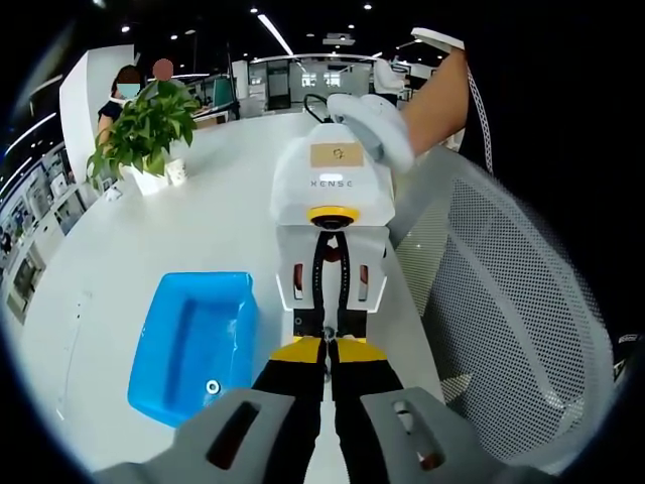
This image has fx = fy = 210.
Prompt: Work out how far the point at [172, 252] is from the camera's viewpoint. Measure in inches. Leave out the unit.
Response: 11.8

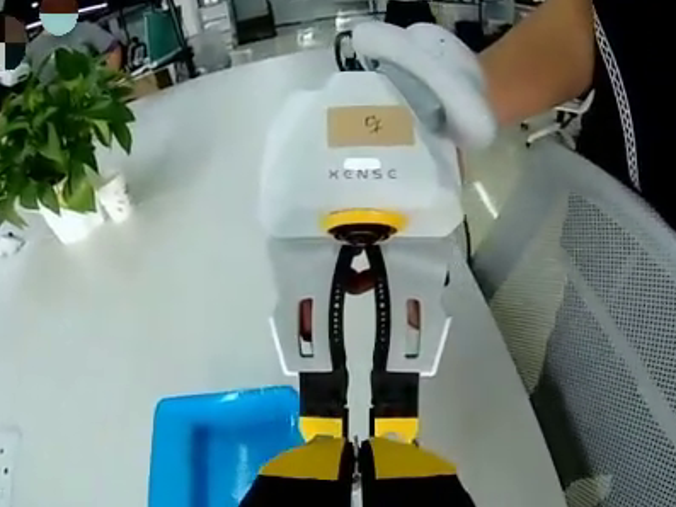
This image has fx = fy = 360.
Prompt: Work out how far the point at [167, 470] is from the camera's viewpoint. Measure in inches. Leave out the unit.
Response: 8.5

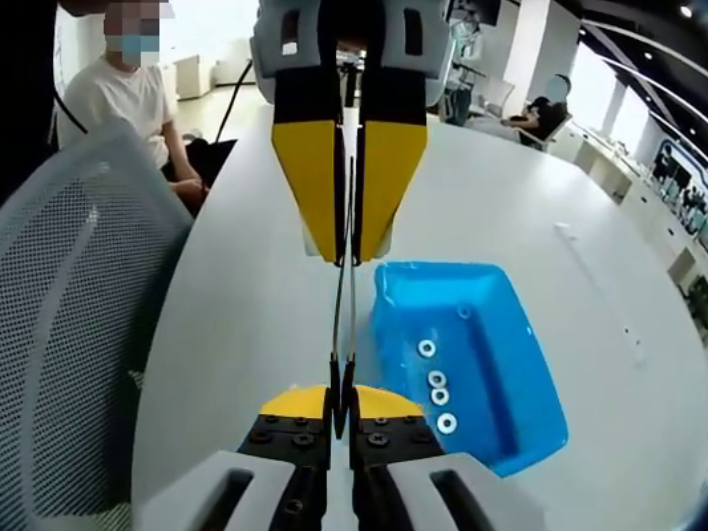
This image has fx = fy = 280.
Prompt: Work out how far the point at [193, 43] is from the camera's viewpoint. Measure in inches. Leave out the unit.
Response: 102.5

